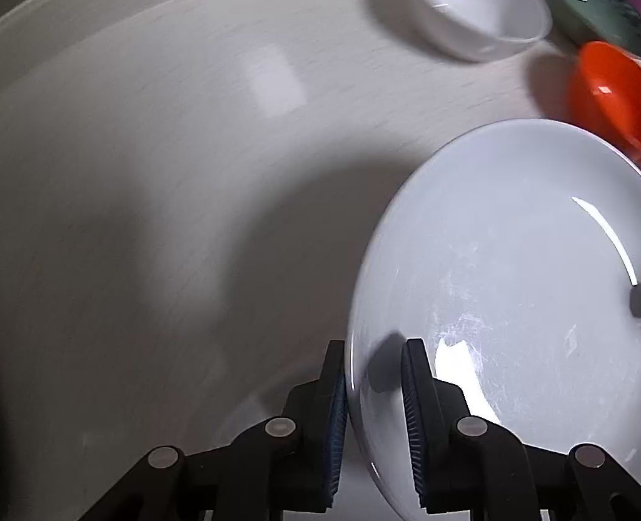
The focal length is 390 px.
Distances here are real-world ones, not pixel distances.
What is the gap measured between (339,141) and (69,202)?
17.4 cm

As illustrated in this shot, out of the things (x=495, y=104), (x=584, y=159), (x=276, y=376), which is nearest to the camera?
(x=584, y=159)

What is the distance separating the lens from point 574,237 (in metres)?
0.120

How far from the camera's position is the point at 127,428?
0.160 metres

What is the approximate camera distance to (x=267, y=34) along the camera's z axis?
0.815 feet

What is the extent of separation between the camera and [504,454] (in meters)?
0.060

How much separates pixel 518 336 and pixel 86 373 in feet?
0.664

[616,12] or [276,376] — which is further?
[616,12]

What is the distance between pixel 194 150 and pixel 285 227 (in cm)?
7.7

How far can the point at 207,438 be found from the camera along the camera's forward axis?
0.163m

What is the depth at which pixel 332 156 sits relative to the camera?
21.0 cm

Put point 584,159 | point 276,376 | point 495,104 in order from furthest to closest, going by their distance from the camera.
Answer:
point 495,104, point 276,376, point 584,159

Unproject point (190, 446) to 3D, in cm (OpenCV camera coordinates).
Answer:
(-6.5, 8.7, 16.0)

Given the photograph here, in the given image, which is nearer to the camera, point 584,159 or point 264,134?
point 584,159

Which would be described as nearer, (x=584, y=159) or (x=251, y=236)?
(x=584, y=159)

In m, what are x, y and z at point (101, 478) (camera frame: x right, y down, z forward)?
(-0.119, 0.109, 0.151)

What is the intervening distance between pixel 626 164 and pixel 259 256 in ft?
0.559

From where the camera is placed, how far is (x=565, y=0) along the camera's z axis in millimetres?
256

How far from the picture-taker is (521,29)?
250mm

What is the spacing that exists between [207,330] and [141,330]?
0.121 ft

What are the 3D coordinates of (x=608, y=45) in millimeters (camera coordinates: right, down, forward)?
(246, -199, 228)

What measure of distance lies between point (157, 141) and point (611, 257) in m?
0.250

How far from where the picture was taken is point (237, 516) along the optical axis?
52 millimetres
